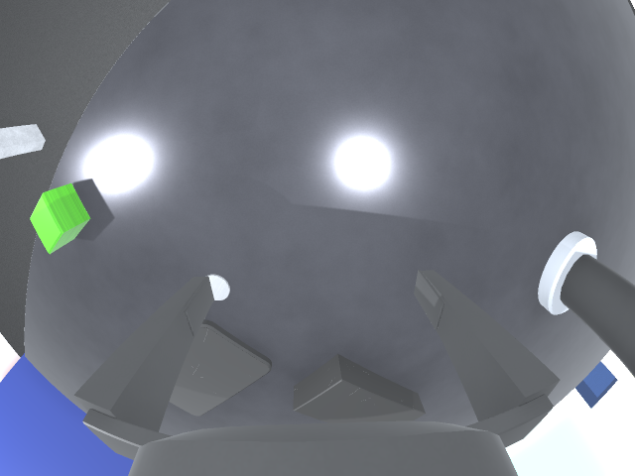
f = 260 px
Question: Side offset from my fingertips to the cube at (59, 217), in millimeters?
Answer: About 173 mm to the left, I think.

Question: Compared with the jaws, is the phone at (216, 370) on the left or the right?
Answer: Left.

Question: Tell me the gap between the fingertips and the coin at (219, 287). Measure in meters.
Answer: I estimate 0.078 m.

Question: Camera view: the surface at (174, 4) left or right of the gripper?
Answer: Easy: left.

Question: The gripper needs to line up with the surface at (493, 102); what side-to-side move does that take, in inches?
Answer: Roughly 4.8 in to the right.

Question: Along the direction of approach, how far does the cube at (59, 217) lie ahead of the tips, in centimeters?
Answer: 0.8 cm from the fingertips.

